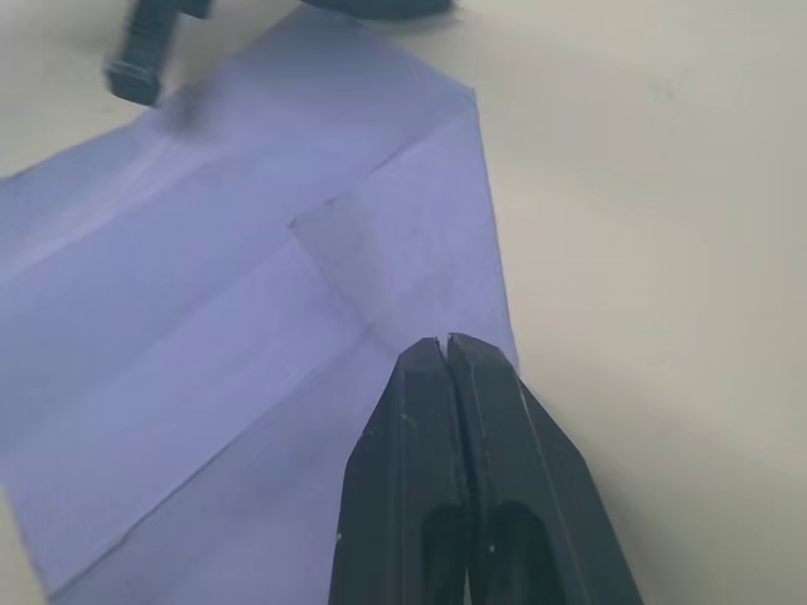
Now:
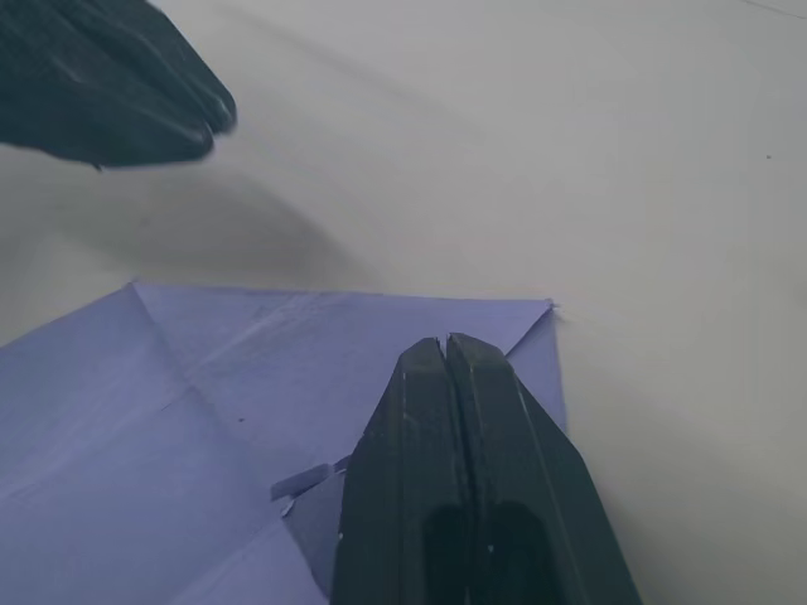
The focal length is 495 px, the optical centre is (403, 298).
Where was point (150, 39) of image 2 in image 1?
out of view
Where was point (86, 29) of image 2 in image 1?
out of view
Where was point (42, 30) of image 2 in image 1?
out of view
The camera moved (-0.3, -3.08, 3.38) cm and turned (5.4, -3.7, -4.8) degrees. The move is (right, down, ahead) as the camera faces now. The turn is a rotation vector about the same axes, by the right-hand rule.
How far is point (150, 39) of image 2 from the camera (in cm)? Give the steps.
Same point in image 1: out of view, so can't triangulate
Depth ≈ 9.3 cm
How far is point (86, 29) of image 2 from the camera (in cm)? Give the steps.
Same point in image 1: out of view, so can't triangulate
Depth ≈ 8.7 cm
